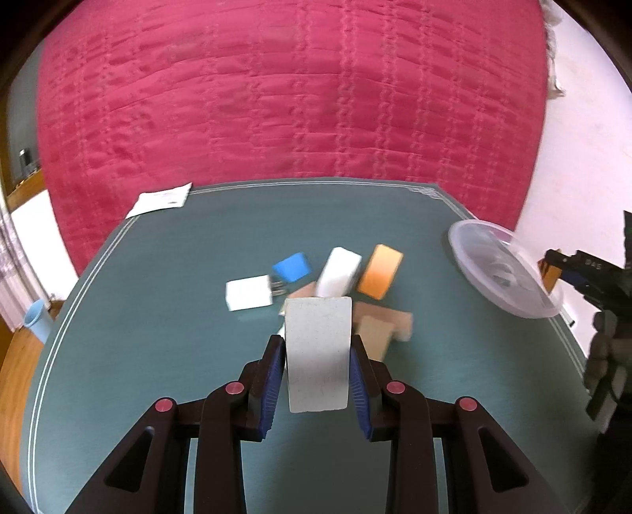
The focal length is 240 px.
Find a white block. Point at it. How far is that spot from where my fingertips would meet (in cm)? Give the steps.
Where the fingertips would meet: pixel (317, 340), depth ≈ 13.1 cm
White block: pixel (338, 271), depth ≈ 25.6 cm
Forward = object depth - fingertip depth = 25.6 - 13.1 = 12.5 cm
Right of the fingertips ≈ 2.2 cm
Down from the fingertips ≈ -4.1 cm
Total distance = √(forward² + right² + down²) = √(12.5² + 2.2² + (-4.1)²) = 13.3 cm
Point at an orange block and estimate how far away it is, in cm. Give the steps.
Position in the image: (380, 270)
Opposite edges: (367, 295), (392, 248)
Span in pixels = √((392 - 367)² + (295 - 248)²) = 53 px
Physical span ≈ 6.0 cm
Depth = focal length · physical span / span in pixels = 240 · 6.0 / 53 = 27.2 cm
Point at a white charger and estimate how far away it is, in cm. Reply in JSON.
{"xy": [249, 292], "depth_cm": 23.6}
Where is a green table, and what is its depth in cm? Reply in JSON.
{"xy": [157, 336], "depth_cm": 20.9}
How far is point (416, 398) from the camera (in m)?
0.070
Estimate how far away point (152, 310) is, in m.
0.232
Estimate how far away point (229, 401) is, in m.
0.069
